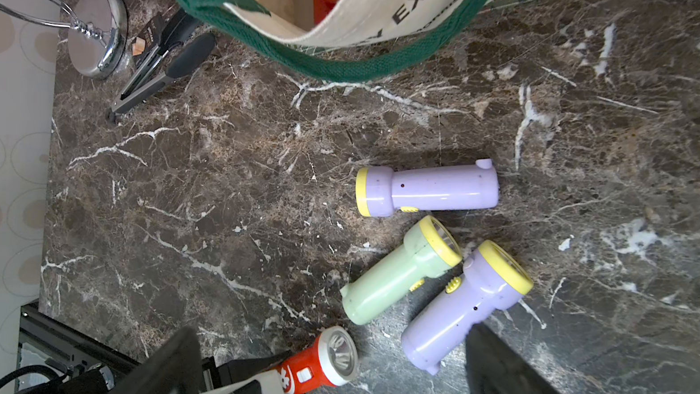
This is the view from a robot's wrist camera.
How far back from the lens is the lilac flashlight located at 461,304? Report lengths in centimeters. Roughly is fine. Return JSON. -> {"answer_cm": 25}
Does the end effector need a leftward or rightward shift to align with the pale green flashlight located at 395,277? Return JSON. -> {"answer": "right"}
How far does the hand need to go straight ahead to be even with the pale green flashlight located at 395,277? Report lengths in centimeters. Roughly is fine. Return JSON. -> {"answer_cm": 14}
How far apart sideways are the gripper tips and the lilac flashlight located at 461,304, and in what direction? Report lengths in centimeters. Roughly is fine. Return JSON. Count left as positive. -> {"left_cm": -11}
